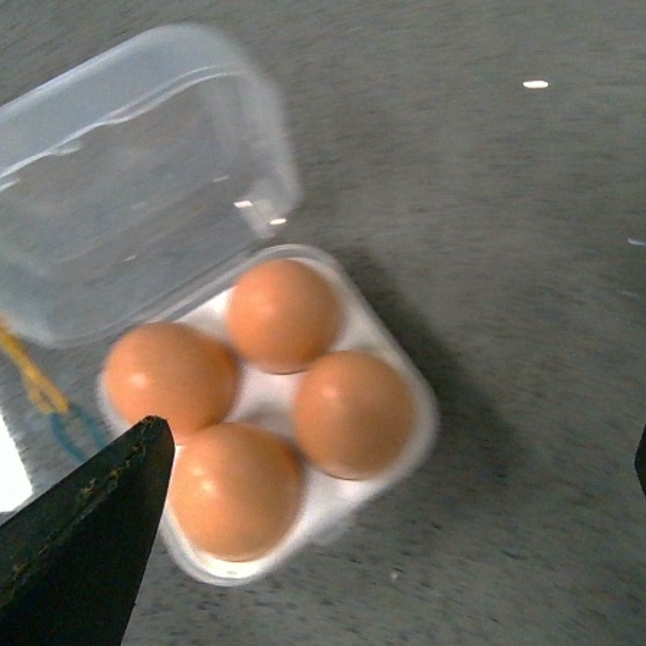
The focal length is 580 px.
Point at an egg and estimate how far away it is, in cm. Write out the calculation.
Position in the image: (237, 476)
Opposite edges: (214, 554), (256, 427)
Size in the image = √((256 - 214)² + (554 - 427)²) = 134 px
Actual size ≈ 4.2 cm
Distance from the camera = focal length × actual size / size in the image = 580 × 4.2 / 134 = 18.2 cm
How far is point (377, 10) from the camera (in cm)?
33.2
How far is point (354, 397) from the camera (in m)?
0.191
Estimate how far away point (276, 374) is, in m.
0.221
